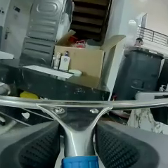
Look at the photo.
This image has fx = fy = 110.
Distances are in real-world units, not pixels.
point (126, 48) to point (41, 88) straight line - 1.40 m
distance camera to point (109, 74) - 1.36 m
point (107, 162) depth value - 0.09 m
point (41, 88) distance from viewpoint - 0.69 m
